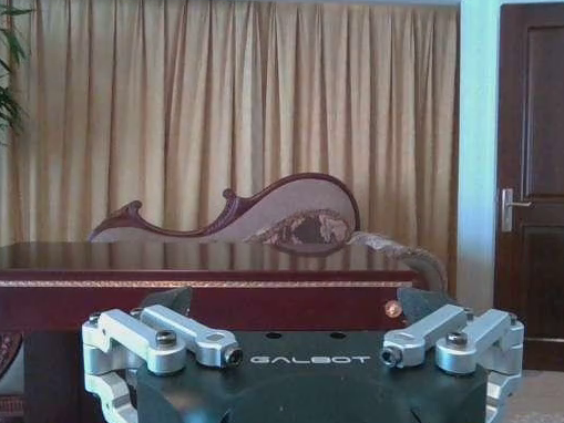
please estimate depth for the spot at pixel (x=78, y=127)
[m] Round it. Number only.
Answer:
3.1
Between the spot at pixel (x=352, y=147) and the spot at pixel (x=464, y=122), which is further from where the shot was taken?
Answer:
spot at pixel (x=352, y=147)
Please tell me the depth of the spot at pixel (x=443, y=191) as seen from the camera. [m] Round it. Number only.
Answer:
3.4
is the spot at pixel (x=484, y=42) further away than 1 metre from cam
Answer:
Yes.
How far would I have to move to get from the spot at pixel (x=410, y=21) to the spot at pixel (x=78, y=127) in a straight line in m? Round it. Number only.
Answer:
2.6
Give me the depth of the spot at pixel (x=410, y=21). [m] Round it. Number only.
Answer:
3.3
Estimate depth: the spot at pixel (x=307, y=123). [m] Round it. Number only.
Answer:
3.2
